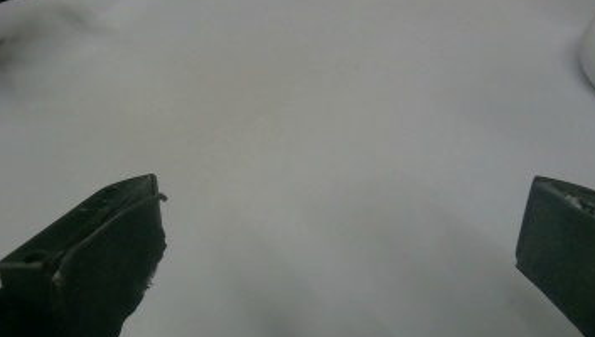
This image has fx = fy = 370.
Operator: How big is the depth gap between pixel column 413, row 130 and pixel column 88, row 324?
Robot: In this image, pixel column 413, row 130 is behind pixel column 88, row 324 by roughly 5.8 inches.
Operator: How big is the depth gap between pixel column 290, row 214 and pixel column 540, row 238?
Robot: In this image, pixel column 290, row 214 is behind pixel column 540, row 238 by roughly 4.0 inches.
Operator: How big is the depth gap between pixel column 219, row 61 and pixel column 504, row 159?
Robot: In this image, pixel column 219, row 61 is behind pixel column 504, row 159 by roughly 4.3 inches.
Operator: depth of pixel column 214, row 223
Robot: The distance between the lens and pixel column 214, row 223 is 7.4 inches.
Operator: I'd like to know the distance between pixel column 504, row 159 and pixel column 290, row 214.
Robot: A straight line from pixel column 504, row 159 to pixel column 290, row 214 would be 4.5 inches long.
Operator: how far apart pixel column 413, row 130 and pixel column 88, row 324
Robot: A straight line from pixel column 413, row 130 to pixel column 88, row 324 would be 7.4 inches long.
